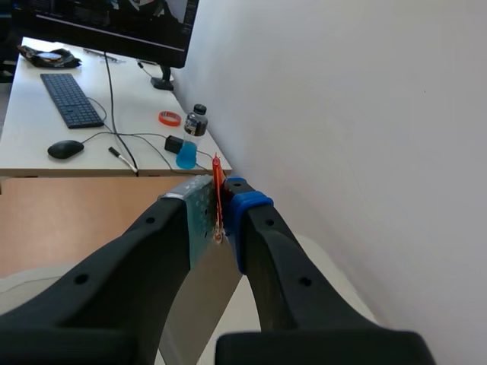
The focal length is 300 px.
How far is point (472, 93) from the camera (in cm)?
48.8
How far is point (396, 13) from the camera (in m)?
0.587
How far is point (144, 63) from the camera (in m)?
1.625
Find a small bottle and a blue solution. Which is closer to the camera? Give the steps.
Small bottle: at (196, 121), depth ≈ 91.0 cm
Blue solution: at (186, 156), depth ≈ 100.3 cm
Comparison: 91.0 < 100.3
Closer to the camera: small bottle
